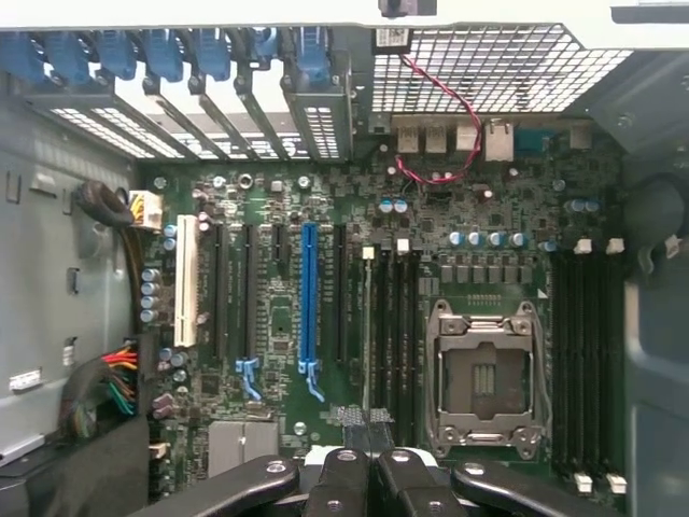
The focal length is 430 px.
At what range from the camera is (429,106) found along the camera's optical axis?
0.245 meters

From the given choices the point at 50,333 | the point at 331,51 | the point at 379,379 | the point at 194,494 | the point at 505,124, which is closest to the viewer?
the point at 194,494

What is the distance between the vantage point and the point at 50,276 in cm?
21.7

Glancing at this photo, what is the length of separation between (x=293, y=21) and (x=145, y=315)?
8.60 inches

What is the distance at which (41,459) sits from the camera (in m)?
0.193

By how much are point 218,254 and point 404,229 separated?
0.127m

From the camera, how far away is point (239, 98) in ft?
0.620

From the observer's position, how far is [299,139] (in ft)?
0.809

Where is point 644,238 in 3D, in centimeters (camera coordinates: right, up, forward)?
(18.9, 1.6, 26.3)

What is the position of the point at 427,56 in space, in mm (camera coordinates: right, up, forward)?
(38, 92, 188)

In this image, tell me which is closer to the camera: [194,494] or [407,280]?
[194,494]

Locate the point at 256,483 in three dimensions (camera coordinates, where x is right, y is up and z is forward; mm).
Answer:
(-17, -43, 83)

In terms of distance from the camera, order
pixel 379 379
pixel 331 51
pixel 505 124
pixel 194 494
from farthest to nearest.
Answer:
pixel 379 379 > pixel 505 124 > pixel 331 51 > pixel 194 494

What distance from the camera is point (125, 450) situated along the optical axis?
0.240m

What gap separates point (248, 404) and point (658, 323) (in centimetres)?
26.4

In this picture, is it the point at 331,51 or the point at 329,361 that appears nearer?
the point at 331,51

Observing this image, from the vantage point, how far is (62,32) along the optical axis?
0.561ft

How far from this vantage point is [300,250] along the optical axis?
0.291 metres

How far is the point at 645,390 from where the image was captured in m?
0.261

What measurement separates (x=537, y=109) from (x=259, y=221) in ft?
0.618

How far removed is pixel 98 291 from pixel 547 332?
0.289 metres

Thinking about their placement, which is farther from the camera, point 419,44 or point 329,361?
point 329,361

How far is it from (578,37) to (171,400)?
301 millimetres
